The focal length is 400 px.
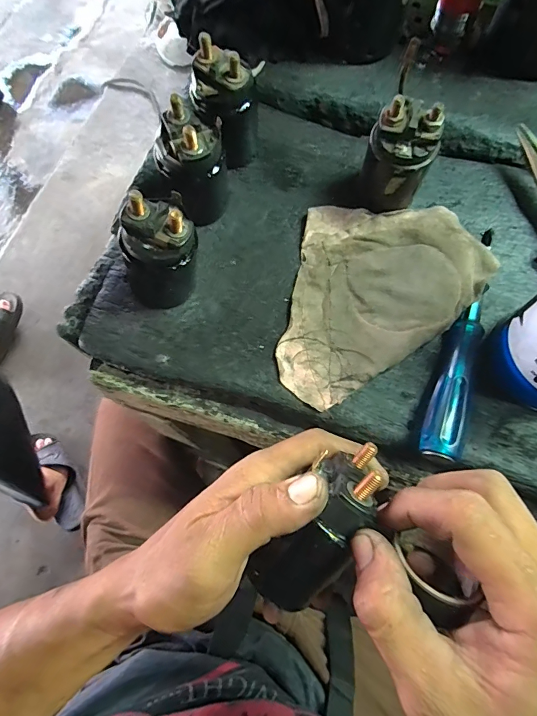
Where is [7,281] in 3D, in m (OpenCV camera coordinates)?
(-0.891, -0.262, 1.411)

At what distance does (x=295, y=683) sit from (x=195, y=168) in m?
0.46

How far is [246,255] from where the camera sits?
33.4 centimetres

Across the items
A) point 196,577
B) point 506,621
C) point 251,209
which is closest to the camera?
point 506,621

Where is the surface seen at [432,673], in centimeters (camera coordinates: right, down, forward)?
(6.1, 11.7, 14.7)

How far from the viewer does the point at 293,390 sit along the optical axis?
0.29 meters

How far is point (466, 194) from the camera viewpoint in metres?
0.34

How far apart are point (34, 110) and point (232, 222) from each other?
2.28 metres

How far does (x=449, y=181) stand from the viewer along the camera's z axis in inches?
13.49

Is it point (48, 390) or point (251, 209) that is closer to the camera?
point (251, 209)

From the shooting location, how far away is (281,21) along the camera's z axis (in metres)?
0.36

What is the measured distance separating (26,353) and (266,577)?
1211mm

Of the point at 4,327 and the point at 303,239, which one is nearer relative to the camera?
the point at 303,239

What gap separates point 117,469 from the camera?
1.780 feet

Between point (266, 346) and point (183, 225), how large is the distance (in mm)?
108

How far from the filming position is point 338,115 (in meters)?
0.38

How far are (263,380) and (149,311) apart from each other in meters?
0.10

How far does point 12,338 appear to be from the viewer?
1259 mm

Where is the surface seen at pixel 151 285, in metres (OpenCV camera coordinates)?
(-0.090, -0.056, 0.314)

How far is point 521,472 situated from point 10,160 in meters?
2.31

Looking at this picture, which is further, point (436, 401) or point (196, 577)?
point (436, 401)

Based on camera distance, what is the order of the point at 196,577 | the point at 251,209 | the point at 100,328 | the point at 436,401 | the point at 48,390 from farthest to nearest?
1. the point at 48,390
2. the point at 251,209
3. the point at 100,328
4. the point at 436,401
5. the point at 196,577

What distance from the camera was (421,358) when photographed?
0.30 m
